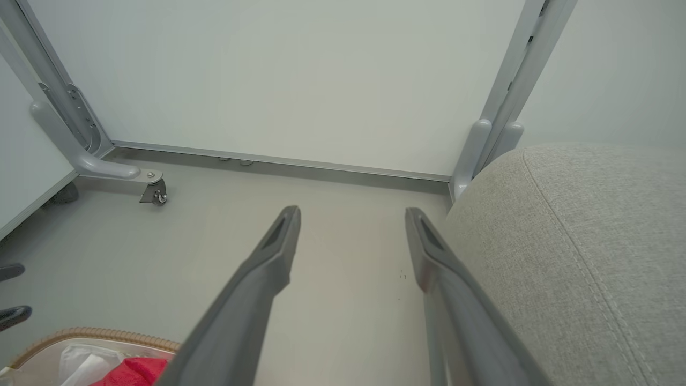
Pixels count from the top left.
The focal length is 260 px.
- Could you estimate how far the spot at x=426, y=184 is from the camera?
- 76.6 cm.
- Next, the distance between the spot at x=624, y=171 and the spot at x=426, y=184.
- 53.0 cm.
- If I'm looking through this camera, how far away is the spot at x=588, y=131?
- 53.7 cm.
